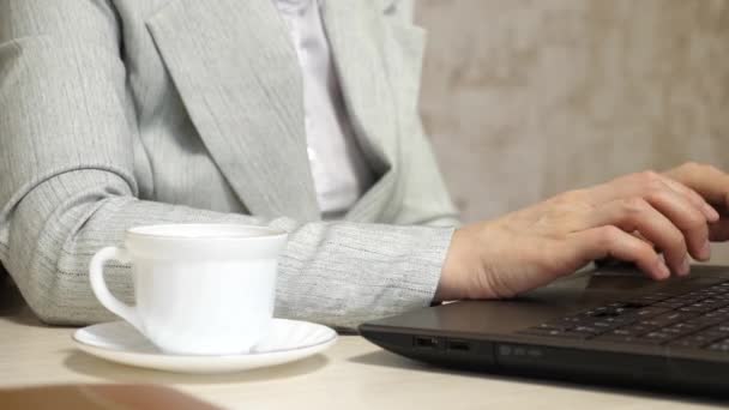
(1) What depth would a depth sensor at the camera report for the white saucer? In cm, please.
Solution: 83.7 cm
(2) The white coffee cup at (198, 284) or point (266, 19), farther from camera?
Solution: Point (266, 19)
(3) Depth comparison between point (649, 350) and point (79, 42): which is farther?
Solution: Point (79, 42)
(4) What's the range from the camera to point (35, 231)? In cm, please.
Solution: 103.9 cm
